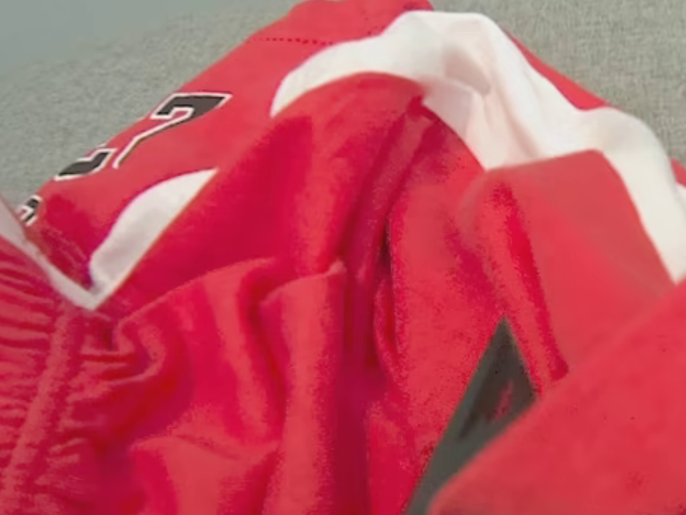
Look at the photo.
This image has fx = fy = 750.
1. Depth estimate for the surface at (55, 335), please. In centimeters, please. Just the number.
12.7
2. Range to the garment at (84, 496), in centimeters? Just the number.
11.8
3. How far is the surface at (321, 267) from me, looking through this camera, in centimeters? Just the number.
13.7
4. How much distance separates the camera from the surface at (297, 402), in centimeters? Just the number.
11.7
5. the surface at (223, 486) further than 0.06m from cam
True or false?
true
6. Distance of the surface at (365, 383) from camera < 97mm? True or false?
false
